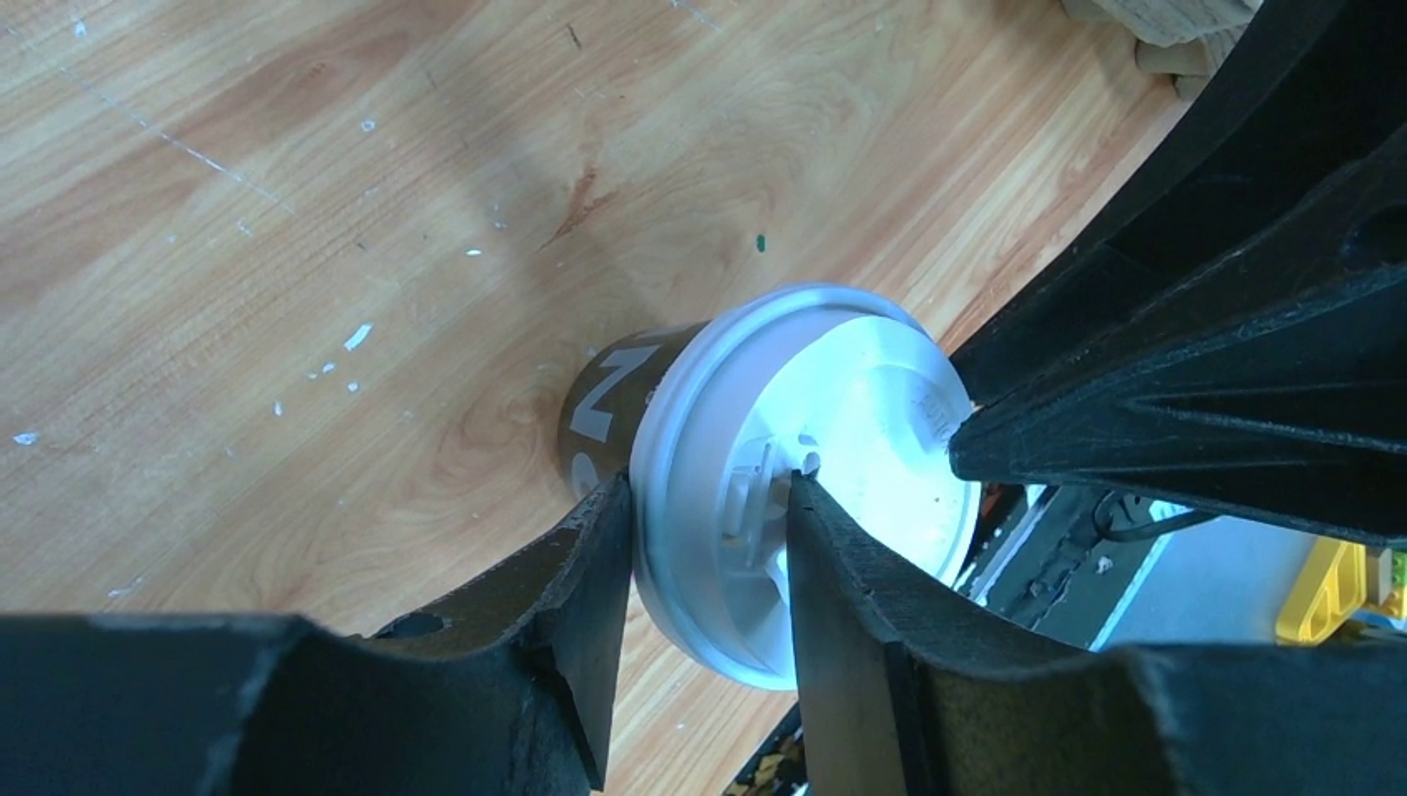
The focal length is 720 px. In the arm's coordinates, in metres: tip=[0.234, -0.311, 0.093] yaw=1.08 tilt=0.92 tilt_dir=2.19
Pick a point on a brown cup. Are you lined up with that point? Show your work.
Brown cup: at (618, 380)
Where the gripper would land if it went straight down: (709, 488)
Gap right in the picture ~ 0.004 m
Gap up in the picture ~ 0.019 m
Picture right, in the arm's axes = (cos(yaw), sin(yaw)) = (cos(1.08), sin(1.08)) = (0.471, 0.882)
Picture up, in the arm's axes = (-sin(yaw), cos(yaw)) = (-0.882, 0.471)
Move = gap right * picture right + gap up * picture up = 0.004 * (0.471, 0.882) + 0.019 * (-0.882, 0.471) = (-0.015, 0.012) m
New position = tip + move = (0.234, -0.311) + (-0.015, 0.012) = (0.219, -0.299) m
Distance to move = sqrt((-0.015)**2 + 0.012**2) = 0.019 m
Lined up (within 0.02 m)? 0.019 < 0.02, so yes
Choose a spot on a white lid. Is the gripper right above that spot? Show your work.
White lid: at (808, 385)
Where the gripper would land if it went straight down: (709, 488)
Gap right in the picture ~ 0.013 m
Gap up in the picture ~ 0.023 m
Picture right, in the arm's axes = (cos(yaw), sin(yaw)) = (cos(1.08), sin(1.08)) = (0.471, 0.882)
Picture up, in the arm's axes = (-sin(yaw), cos(yaw)) = (-0.882, 0.471)
Move = gap right * picture right + gap up * picture up = 0.013 * (0.471, 0.882) + 0.023 * (-0.882, 0.471) = (-0.014, 0.022) m
New position = tip + move = (0.234, -0.311) + (-0.014, 0.022) = (0.220, -0.289) m
Distance to move = sqrt((-0.014)**2 + 0.022**2) = 0.026 m
Lined up (within 0.02 m)? 0.026 >= 0.02, so no
